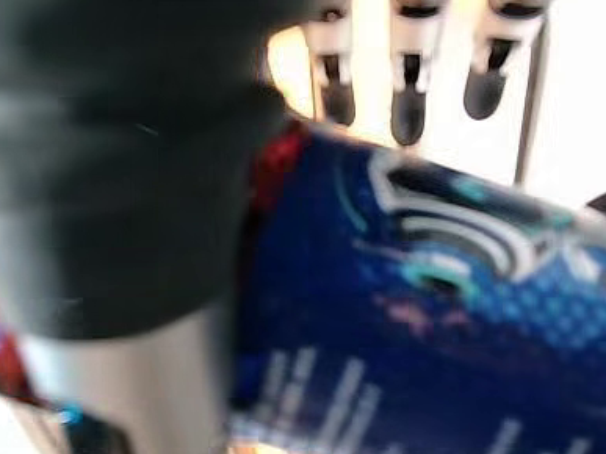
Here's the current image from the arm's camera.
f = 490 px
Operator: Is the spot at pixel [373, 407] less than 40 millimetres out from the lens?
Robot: Nope.
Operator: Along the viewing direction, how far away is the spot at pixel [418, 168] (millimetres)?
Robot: 95 millimetres.
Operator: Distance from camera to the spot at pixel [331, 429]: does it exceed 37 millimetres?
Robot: Yep.
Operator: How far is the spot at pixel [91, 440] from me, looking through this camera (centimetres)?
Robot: 7.3 centimetres.
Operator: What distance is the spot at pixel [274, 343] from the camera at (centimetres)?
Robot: 8.1 centimetres.
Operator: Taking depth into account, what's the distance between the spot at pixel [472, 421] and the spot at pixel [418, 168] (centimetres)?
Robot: 4.7 centimetres.
